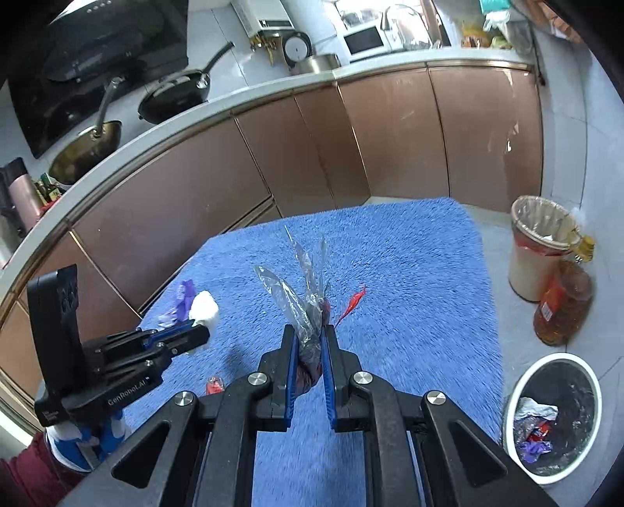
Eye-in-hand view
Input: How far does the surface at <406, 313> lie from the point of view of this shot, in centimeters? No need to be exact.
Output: approximately 23cm
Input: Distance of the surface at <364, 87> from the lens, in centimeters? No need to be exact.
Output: approximately 81cm
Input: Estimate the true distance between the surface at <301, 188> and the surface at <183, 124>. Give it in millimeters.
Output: approximately 499mm
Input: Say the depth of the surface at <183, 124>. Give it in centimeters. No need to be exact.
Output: approximately 50cm
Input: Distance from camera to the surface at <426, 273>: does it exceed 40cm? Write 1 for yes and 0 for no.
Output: 0
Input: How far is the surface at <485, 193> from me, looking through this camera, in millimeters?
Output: approximately 799mm
